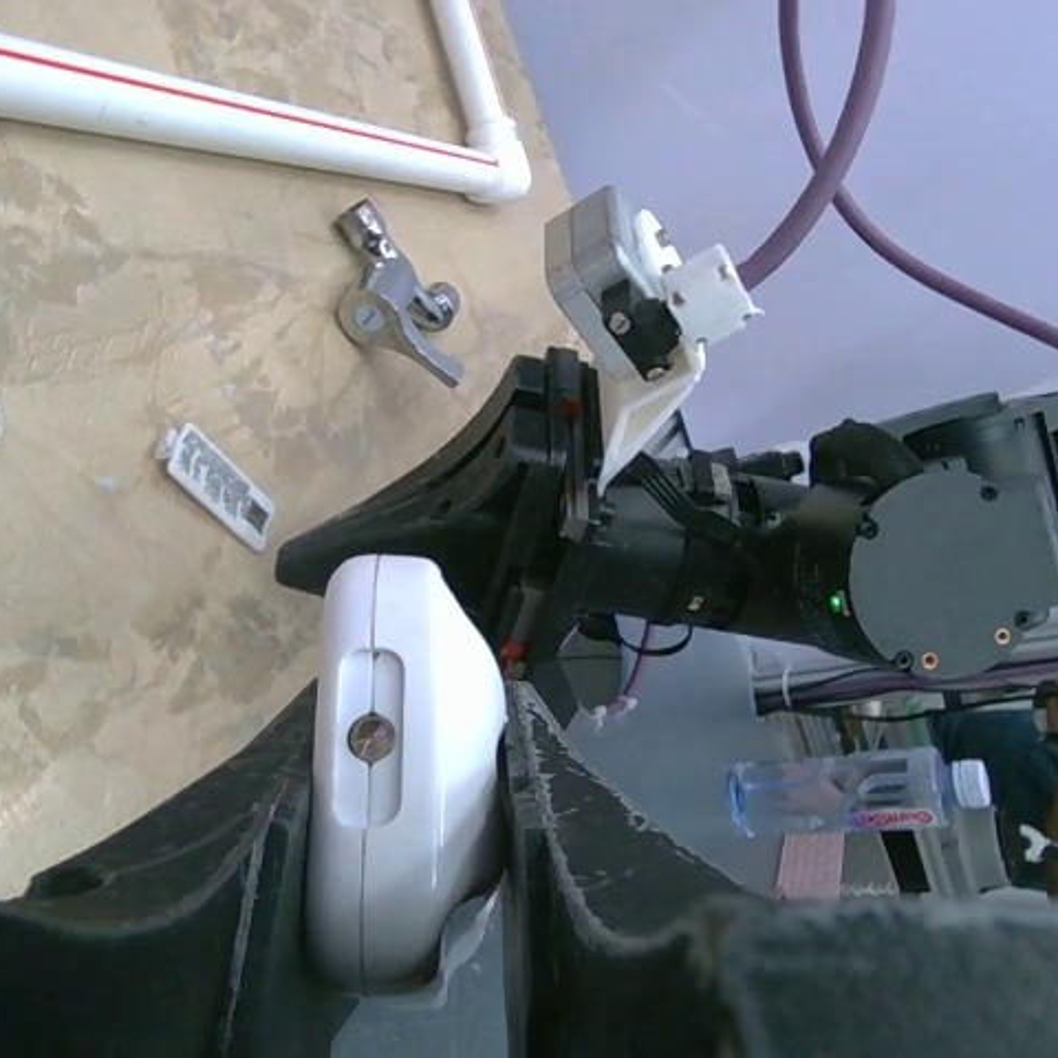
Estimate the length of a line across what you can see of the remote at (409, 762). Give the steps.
True size ≈ 4.9 cm
Opposite edges: (397, 993), (421, 561)
Size in pixels = √((421 − 397)² + (993 − 561)²) = 433 px
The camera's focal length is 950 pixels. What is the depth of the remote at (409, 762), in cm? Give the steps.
Depth = focal length × true size / size in pixels = 950 × 4.9 / 433 = 10.8 cm
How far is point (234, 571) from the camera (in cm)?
36.1
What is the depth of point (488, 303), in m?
0.583
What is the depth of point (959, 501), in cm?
25.1
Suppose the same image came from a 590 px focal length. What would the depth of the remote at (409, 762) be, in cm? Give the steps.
Depth = focal length × true size / size in pixels = 590 × 4.9 / 433 = 6.7 cm
